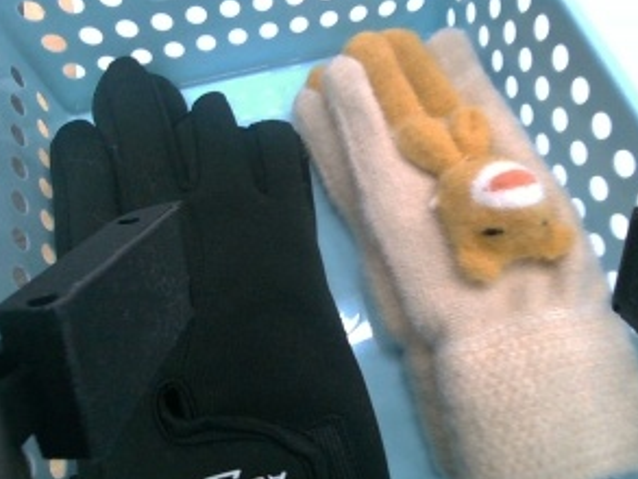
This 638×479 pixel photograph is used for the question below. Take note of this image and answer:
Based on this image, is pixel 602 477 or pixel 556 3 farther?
pixel 556 3

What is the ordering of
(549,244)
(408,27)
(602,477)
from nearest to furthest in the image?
(602,477) → (549,244) → (408,27)

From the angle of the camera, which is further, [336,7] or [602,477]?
[336,7]

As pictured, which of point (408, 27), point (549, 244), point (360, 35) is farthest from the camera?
point (408, 27)

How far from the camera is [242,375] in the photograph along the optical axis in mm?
150

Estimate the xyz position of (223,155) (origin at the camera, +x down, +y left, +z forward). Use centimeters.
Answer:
(-3.2, 3.6, 18.4)

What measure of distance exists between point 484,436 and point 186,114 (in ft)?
0.58

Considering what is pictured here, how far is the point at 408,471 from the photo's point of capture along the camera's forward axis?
0.544 feet

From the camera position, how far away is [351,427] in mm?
145

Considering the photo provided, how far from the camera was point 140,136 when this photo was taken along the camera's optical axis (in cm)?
19.5

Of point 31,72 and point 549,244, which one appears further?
point 31,72

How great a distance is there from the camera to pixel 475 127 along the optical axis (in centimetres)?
17.1

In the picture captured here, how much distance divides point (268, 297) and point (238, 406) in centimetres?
3.5

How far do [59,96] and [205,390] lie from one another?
0.16 metres

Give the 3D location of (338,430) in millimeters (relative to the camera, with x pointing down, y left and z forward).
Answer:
(58, -6, 144)

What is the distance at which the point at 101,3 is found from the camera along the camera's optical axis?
8.01 inches

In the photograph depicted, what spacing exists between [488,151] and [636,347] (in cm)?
8.5

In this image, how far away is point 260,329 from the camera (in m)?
0.16

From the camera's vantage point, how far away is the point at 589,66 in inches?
5.70

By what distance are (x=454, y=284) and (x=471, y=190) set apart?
0.03 metres

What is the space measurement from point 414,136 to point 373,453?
0.362ft

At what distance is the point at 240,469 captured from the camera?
140 millimetres

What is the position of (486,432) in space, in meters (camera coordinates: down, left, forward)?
(0.055, -0.048, 0.130)
